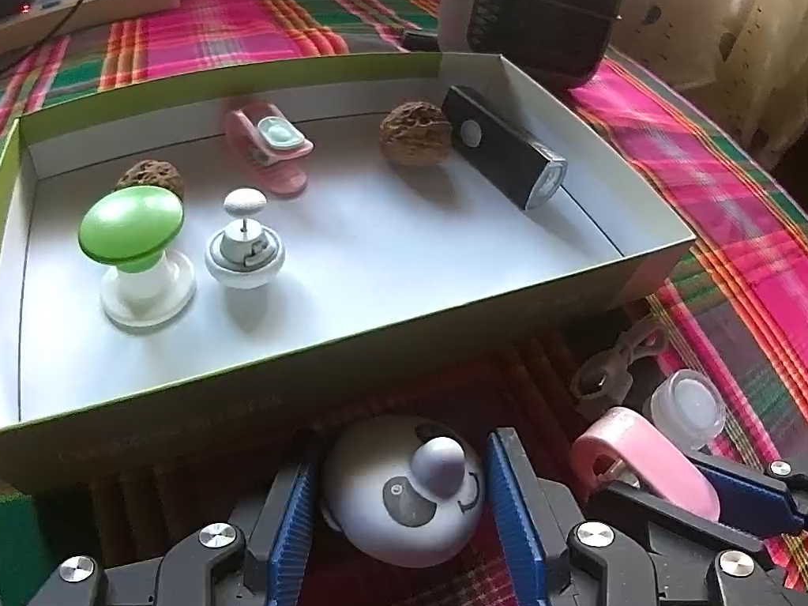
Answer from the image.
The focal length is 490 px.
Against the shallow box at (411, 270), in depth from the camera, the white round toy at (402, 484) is closer.
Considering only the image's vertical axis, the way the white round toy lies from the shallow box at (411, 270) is down.
